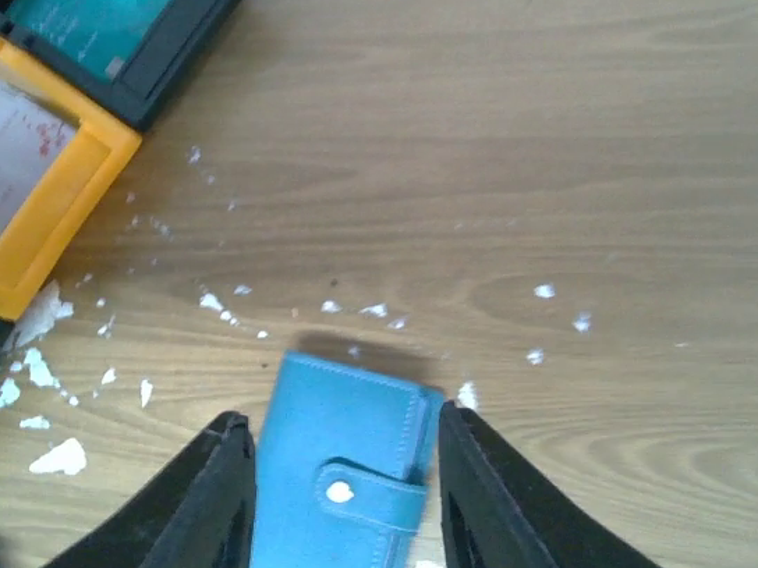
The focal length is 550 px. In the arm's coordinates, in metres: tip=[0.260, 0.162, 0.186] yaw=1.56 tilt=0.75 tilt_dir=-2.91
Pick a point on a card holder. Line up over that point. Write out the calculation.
Card holder: at (347, 440)
Where the gripper would land: (425, 417)
Offset right in the picture ≈ -0.035 m
Offset up in the picture ≈ -0.010 m
Picture right, in the arm's axes = (cos(yaw), sin(yaw)) = (cos(1.56), sin(1.56)) = (0.011, 1.000)
Picture up, in the arm's axes = (-sin(yaw), cos(yaw)) = (-1.000, 0.011)
Move = offset right * picture right + offset up * picture up = -0.035 * (0.011, 1.000) + (-0.010) * (-1.000, 0.011) = (0.010, -0.035) m
Goal = tip + move = (0.260, 0.162) + (0.010, -0.035) = (0.270, 0.127) m
Length of the move = sqrt(0.010^2 + (-0.035)^2) = 0.036 m
Lined up to begin with (within 0.02 m)? 0.036 >= 0.02, so no
